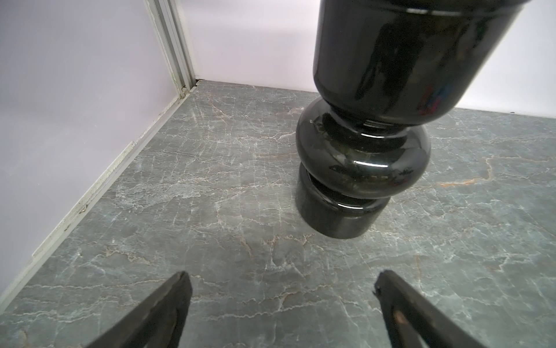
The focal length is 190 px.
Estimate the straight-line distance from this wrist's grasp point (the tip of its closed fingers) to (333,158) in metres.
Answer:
0.084

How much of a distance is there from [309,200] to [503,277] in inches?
7.60

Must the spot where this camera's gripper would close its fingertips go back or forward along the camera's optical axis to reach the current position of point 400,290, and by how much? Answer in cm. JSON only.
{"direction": "back", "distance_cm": 1.8}

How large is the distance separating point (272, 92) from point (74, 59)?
0.274 meters

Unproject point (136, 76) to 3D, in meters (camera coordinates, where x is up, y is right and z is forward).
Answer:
(0.136, -0.220, 0.298)

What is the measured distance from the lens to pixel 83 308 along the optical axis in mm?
158

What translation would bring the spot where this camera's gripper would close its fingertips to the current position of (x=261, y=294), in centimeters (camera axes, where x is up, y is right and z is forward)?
(-4.8, -1.6, 7.3)

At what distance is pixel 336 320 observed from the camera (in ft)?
0.519

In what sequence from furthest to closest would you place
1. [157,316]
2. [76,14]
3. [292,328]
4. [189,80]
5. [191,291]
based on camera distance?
1. [189,80]
2. [76,14]
3. [292,328]
4. [191,291]
5. [157,316]

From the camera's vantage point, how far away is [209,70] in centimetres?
40.3

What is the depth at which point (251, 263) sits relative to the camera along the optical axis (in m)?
0.183

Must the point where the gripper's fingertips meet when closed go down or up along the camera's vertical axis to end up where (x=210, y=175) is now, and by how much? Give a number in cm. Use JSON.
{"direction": "up", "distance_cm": 4.6}

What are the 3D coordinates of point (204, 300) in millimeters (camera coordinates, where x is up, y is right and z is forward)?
(-101, -64, 164)

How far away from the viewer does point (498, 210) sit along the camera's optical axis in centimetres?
22.8

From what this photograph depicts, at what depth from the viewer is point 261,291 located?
0.556 ft

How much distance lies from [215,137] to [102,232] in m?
0.166

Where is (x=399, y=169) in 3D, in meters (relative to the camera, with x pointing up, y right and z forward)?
(0.001, 0.085, 0.139)

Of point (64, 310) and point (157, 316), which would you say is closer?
point (157, 316)

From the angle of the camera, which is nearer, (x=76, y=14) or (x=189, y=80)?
(x=76, y=14)

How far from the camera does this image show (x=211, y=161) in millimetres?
263

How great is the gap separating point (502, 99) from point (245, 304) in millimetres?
538

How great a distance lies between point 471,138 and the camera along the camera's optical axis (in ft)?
1.029

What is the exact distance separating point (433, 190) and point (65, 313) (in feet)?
1.257

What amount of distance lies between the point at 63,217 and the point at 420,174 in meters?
0.352

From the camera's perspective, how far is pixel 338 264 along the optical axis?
18.5 centimetres

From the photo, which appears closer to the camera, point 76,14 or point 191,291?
point 191,291

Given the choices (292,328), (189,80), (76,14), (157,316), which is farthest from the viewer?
(189,80)
